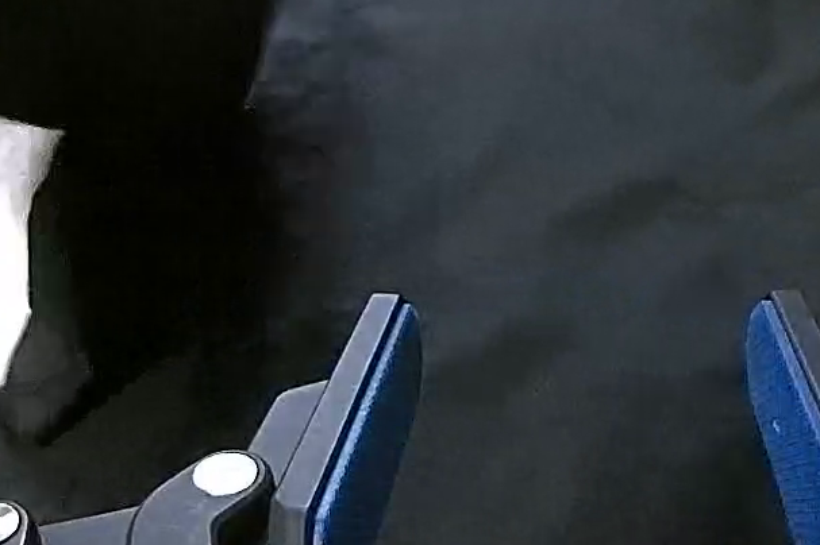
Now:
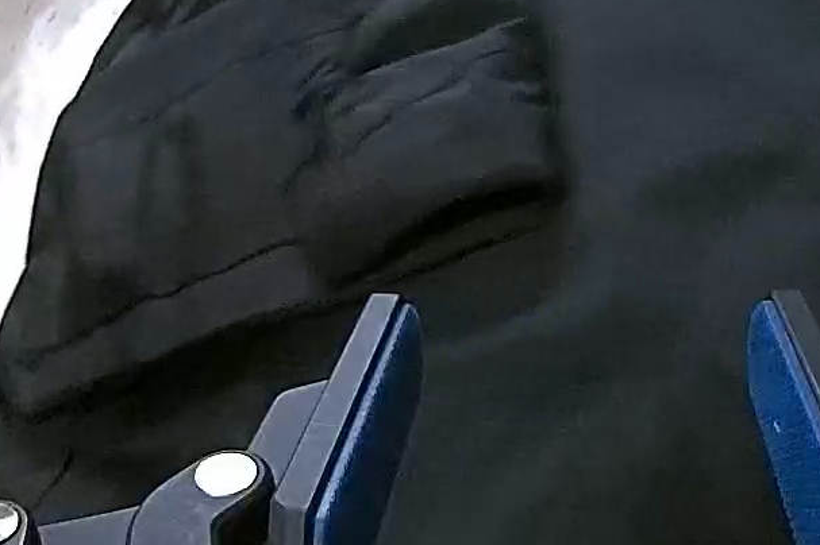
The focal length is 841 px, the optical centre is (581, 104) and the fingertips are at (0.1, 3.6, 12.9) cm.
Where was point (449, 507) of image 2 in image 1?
[426, 513]
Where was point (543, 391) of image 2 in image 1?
[499, 404]
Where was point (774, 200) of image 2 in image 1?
[670, 225]
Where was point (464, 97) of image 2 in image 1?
[414, 139]
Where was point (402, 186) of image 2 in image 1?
[365, 223]
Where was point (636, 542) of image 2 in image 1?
out of view
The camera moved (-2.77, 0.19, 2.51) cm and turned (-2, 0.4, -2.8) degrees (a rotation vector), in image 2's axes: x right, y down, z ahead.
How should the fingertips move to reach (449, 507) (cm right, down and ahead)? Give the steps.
Same point in image 1: (426, 513)
Lens distortion: too large to triangulate
Estimated depth ≈ 20.4 cm
Right of the camera ≈ -3.5 cm
Down from the camera ≈ 10.8 cm
From the fingertips = (right, down, depth) - fingertips = (-3.5, 10.8, 20.4) - (0.1, 3.6, 12.9) = (-3.6, 7.2, 7.5) cm
Between the fingers? no
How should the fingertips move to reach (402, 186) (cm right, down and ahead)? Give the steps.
Same point in image 1: (365, 223)
Lens distortion: too large to triangulate
Estimated depth ≈ 27.8 cm
Right of the camera = (x - centre x) * depth / focal length = (402 - 581) * 27.8 / 841 = -5.9 cm
Down from the camera = (y - centre y) * depth / focal length = (186 - 104) * 27.8 / 841 = 2.7 cm
From the fingertips = (right, down, depth) - fingertips = (-5.9, 2.7, 27.8) - (0.1, 3.6, 12.9) = (-6.0, -0.9, 14.9) cm
Between the fingers? no
